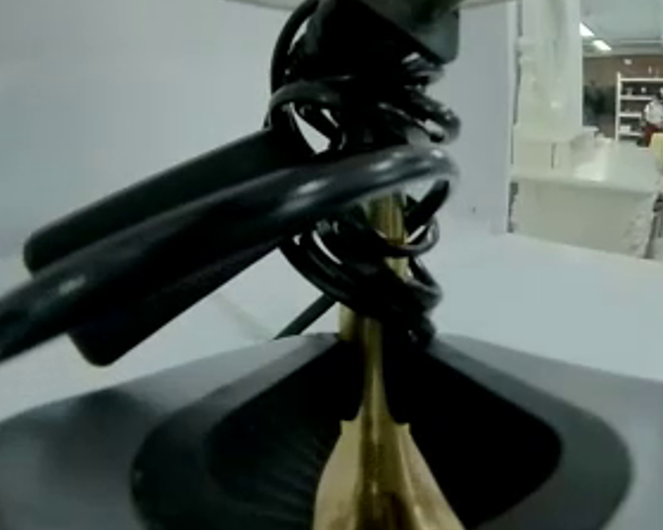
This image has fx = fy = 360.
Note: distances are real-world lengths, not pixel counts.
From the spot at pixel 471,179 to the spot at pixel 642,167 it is 35.1 in.
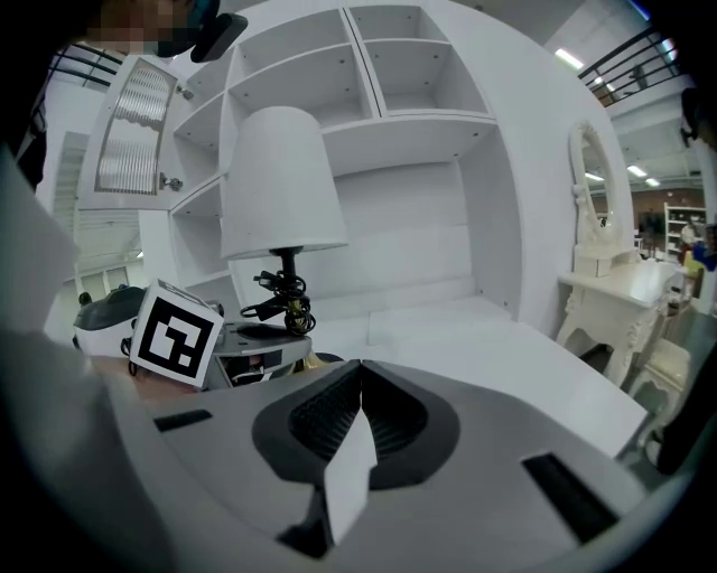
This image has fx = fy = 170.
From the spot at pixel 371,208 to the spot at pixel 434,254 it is 10.7 in.
